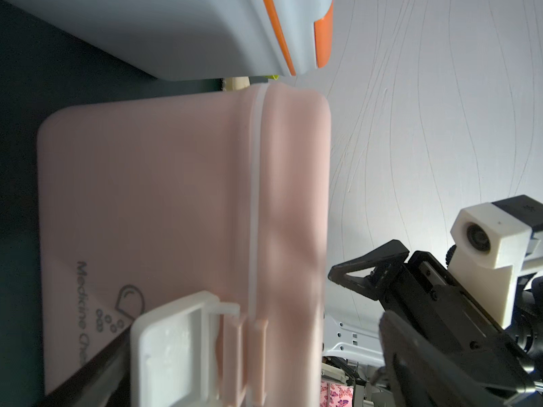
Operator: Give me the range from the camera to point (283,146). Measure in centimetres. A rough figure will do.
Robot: about 8 cm
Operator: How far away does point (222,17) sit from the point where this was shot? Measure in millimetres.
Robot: about 110 mm
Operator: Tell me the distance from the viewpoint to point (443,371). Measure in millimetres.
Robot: about 66 mm
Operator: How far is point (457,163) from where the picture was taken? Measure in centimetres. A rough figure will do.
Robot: about 58 cm
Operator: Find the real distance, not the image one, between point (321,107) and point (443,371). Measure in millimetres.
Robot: about 82 mm
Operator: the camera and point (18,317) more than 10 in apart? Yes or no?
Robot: no
